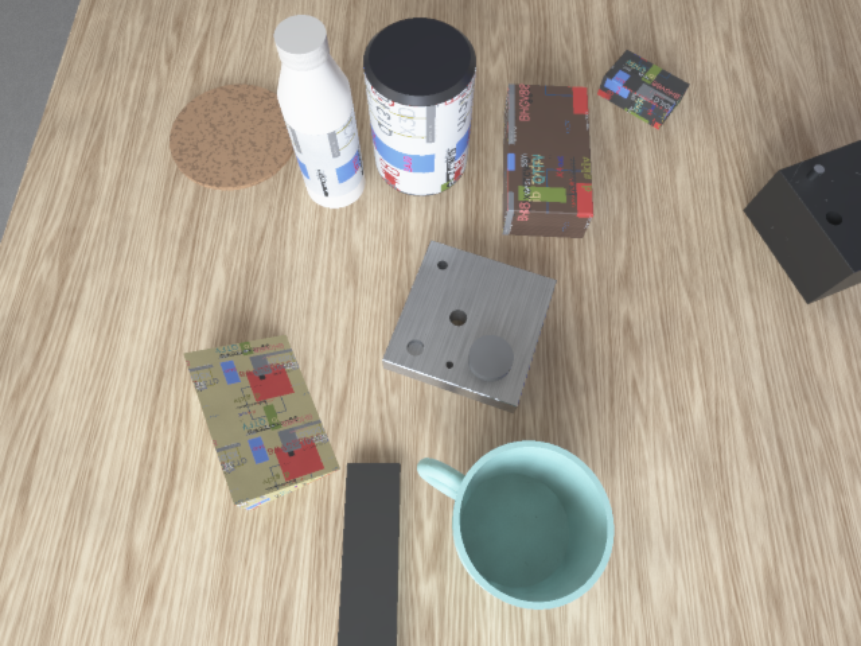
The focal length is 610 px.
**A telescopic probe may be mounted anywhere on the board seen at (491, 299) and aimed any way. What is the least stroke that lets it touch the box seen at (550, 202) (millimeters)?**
33 millimeters

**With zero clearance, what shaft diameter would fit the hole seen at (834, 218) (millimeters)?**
11 millimeters

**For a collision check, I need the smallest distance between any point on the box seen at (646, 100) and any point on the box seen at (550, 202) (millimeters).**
30 millimeters

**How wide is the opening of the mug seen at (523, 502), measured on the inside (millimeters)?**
78 millimeters

